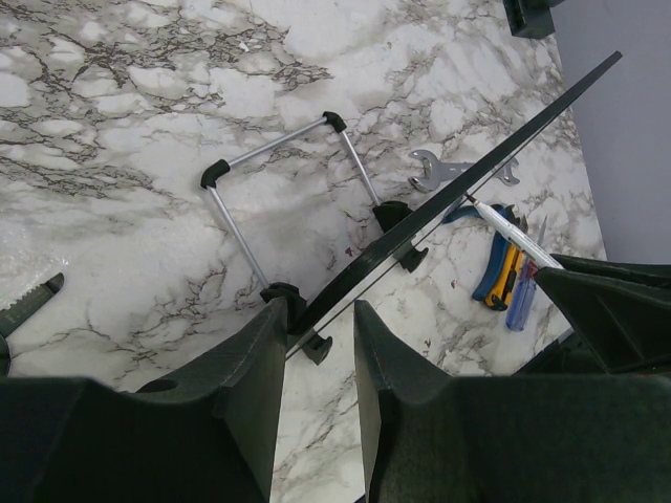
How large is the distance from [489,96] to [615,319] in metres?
0.405

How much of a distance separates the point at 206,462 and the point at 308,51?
0.387 meters

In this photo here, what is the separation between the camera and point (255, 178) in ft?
1.081

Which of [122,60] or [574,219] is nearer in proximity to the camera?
[122,60]

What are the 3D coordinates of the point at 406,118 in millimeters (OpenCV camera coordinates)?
(74, -152, 452)

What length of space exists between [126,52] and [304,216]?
175 millimetres

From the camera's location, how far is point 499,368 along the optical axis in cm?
50.0

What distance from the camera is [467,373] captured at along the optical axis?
46.1 cm

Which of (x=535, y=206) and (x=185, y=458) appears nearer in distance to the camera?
(x=185, y=458)

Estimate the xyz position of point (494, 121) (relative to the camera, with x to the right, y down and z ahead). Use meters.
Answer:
(0.214, -0.187, 0.563)

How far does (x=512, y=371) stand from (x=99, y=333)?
463 mm

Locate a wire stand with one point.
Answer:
(242, 243)

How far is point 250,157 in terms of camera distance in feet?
1.080

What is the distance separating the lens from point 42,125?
0.808 feet

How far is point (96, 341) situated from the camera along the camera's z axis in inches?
9.85

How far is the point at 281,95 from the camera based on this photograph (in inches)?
13.96

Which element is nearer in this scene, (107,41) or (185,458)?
(185,458)

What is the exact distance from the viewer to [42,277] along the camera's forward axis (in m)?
0.237
